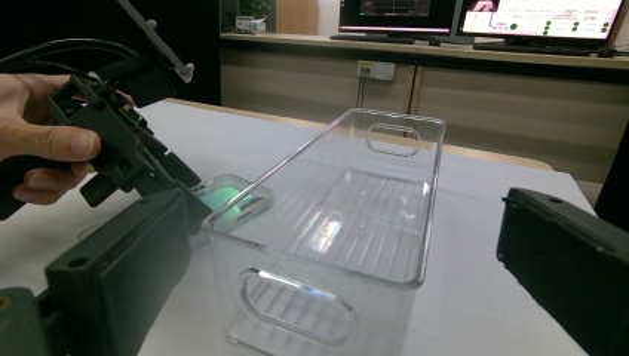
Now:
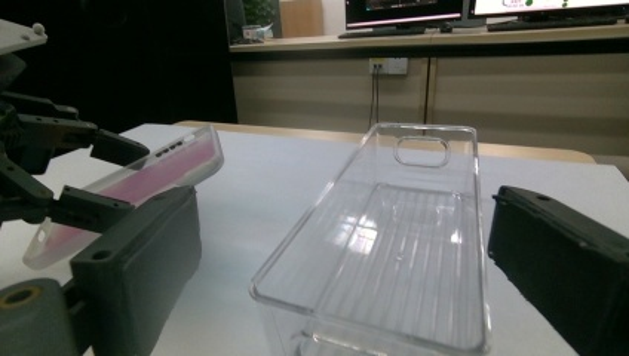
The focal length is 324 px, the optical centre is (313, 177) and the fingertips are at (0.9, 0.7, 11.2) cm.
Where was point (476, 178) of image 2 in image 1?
[441, 169]
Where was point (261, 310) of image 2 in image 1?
[212, 247]
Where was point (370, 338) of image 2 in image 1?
[317, 275]
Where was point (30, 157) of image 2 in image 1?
out of view
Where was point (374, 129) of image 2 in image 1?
[349, 113]
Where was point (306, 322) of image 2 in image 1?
[256, 259]
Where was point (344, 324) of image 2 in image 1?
[294, 260]
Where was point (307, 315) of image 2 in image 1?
[258, 250]
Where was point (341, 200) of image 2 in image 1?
[310, 179]
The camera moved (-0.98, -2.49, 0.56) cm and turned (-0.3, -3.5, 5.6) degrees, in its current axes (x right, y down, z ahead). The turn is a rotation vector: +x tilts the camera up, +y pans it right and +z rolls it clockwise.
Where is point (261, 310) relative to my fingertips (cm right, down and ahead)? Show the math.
In image 1: (212, 247)
Lens distortion: small
With the camera's turn undone = (212, 247) rotated by (0.3, 3.5, -5.6) degrees = (240, 253)
Shift in y = 253 - 310 = -57 px
Pixels from centre = 253 - 177 = 76 px
Depth = (focal length * move down - pixels from centre * move ahead) / shift = (324 * (-2.49) - 76 * 0.56) / (-57) = (-806.76 - 42.56) / (-57) = -849.32 / (-57) = 14.9 cm
Right of the camera = (x - centre x) * depth / focal length = (261 - 313) * 14.9 / 324 = -2.4 cm
Down from the camera = (y - centre y) * depth / focal length = (310 - 177) * 14.9 / 324 = 6.1 cm
From the fingertips = (right, down, depth) - fingertips = (-2.4, 6.1, 14.9) - (0.9, 0.7, 11.2) = (-3.3, 5.4, 3.7) cm
Is that point where the fingertips would close? no
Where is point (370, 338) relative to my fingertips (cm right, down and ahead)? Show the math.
In image 1: (317, 275)
Lens distortion: small
With the camera's turn undone = (317, 275) rotated by (0.3, 3.5, -5.6) degrees = (346, 272)
Shift in y = 272 - 338 = -66 px
Pixels from centre = 272 - 177 = 95 px
Depth = (focal length * move down - pixels from centre * move ahead) / shift = (324 * (-2.49) - 95 * 0.56) / (-66) = (-806.76 - 53.2) / (-66) = -859.96 / (-66) = 13.0 cm
Right of the camera = (x - centre x) * depth / focal length = (370 - 313) * 13.0 / 324 = 2.3 cm
Down from the camera = (y - centre y) * depth / focal length = (338 - 177) * 13.0 / 324 = 6.5 cm
From the fingertips = (right, down, depth) - fingertips = (2.3, 6.5, 13.0) - (0.9, 0.7, 11.2) = (1.4, 5.8, 1.8) cm
Is that point where the fingertips would close? no
